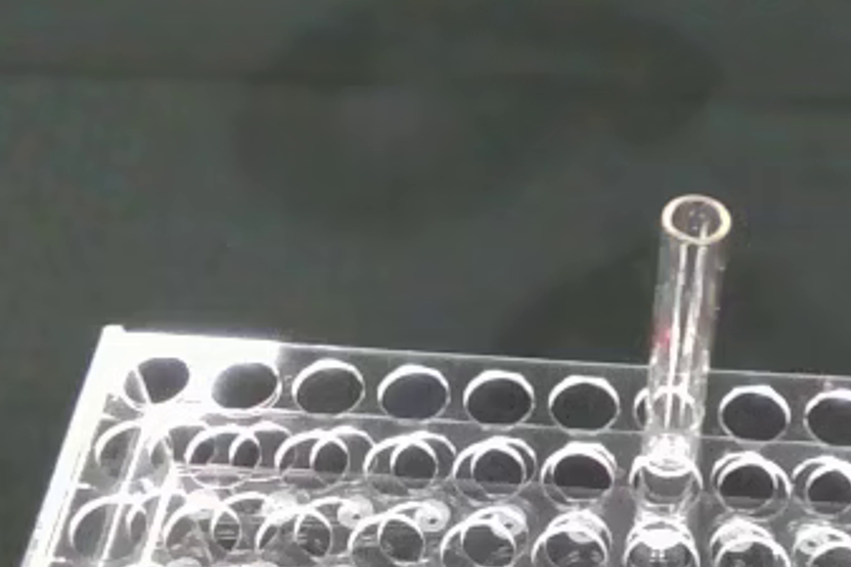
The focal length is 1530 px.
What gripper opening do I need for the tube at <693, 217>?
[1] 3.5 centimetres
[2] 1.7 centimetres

[2]

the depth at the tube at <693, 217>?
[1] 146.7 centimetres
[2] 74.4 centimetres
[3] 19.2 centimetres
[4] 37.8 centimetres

[4]

